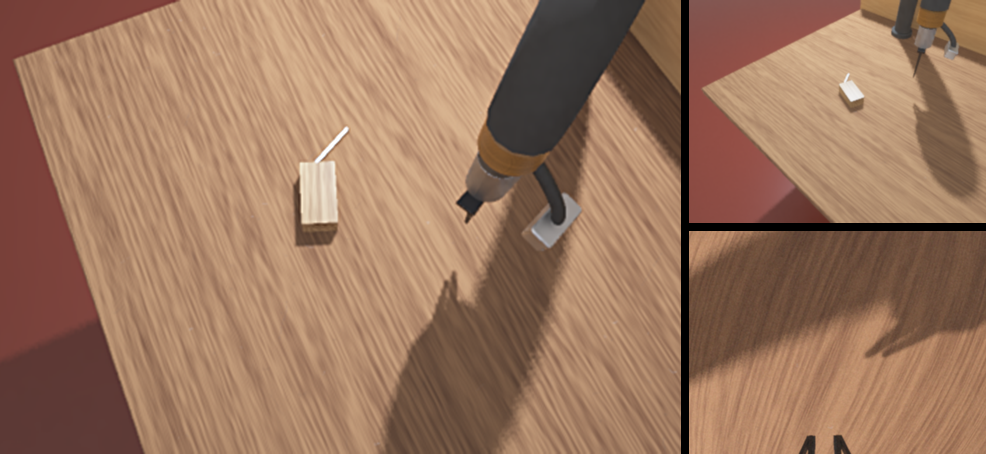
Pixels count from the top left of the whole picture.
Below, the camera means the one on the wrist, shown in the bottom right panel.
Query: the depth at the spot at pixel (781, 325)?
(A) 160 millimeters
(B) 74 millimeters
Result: A
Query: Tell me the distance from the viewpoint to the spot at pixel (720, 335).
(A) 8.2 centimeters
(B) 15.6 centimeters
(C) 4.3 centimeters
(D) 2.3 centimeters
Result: B
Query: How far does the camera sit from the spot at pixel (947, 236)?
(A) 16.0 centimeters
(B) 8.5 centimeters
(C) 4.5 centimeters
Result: A
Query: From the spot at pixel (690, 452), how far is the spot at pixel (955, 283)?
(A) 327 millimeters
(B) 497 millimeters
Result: A
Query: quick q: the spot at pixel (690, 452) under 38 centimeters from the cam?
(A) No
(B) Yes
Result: B
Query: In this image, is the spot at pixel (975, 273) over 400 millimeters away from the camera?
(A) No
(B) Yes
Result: A
